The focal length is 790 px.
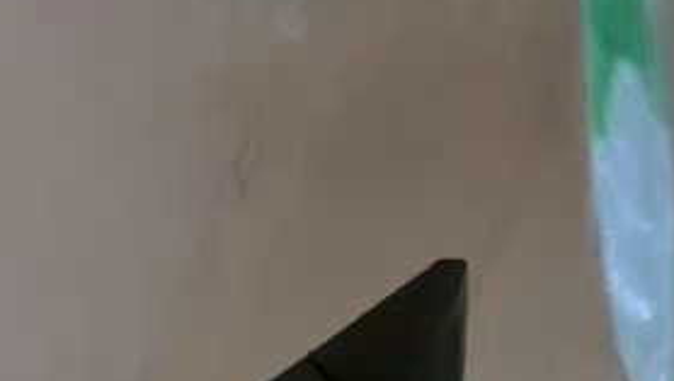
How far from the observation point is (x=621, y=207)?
122 millimetres

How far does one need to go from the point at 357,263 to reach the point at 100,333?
48mm

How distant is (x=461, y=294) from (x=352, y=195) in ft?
0.149

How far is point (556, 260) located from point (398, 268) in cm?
2.8

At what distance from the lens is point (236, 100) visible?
0.446ft

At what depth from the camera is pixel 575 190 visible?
0.428 ft

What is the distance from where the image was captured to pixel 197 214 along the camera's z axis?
143 millimetres

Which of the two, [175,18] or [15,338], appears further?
[15,338]

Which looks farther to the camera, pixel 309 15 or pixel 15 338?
pixel 15 338

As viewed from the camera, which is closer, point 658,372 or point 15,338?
point 658,372

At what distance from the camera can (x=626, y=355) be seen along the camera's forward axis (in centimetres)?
13.1

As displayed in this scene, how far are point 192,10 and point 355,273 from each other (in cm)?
5.1

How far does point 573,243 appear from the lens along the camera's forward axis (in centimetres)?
13.3

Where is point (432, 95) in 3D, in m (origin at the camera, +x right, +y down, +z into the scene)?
(0.016, -0.016, 0.130)

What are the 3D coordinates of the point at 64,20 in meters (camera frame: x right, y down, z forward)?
(-0.042, -0.027, 0.137)

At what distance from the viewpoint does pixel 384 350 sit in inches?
3.02

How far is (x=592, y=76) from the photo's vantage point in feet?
0.396

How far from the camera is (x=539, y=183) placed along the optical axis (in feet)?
0.430

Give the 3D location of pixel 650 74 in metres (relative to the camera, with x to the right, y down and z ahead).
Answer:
(0.050, -0.019, 0.118)

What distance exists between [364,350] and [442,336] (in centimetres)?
1.1

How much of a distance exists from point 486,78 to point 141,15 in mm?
56
